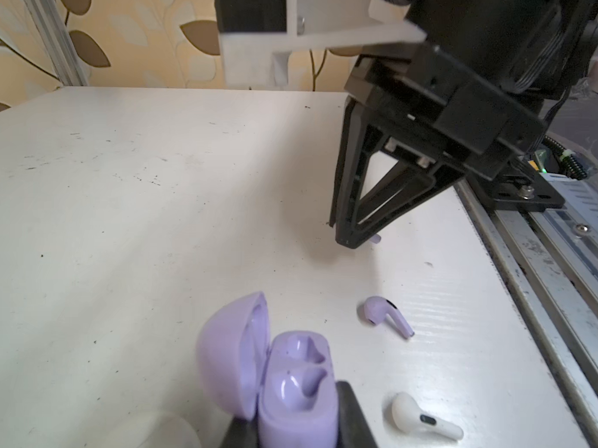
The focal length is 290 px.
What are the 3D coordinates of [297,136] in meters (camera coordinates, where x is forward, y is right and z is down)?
(0.400, -0.002, -0.111)

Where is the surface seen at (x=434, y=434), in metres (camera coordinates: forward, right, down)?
(0.135, 0.065, 0.094)

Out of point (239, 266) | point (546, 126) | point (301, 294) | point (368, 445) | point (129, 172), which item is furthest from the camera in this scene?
point (129, 172)

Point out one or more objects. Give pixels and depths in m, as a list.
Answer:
- lavender charging case (298, 406): 0.076 m

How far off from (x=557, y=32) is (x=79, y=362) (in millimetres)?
288

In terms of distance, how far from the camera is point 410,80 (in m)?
0.116

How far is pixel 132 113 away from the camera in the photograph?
0.482 metres

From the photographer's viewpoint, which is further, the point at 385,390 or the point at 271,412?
the point at 385,390

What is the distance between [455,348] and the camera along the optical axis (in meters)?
0.168

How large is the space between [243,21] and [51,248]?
23.2cm

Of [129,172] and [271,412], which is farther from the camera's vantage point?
[129,172]

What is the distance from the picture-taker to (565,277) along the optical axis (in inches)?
8.04

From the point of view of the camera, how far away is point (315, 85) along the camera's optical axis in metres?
0.618

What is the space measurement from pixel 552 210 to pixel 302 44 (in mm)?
266

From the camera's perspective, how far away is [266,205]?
0.280 m

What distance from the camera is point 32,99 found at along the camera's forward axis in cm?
54.6

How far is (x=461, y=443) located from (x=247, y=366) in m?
0.119

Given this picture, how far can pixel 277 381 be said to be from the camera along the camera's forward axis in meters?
0.080
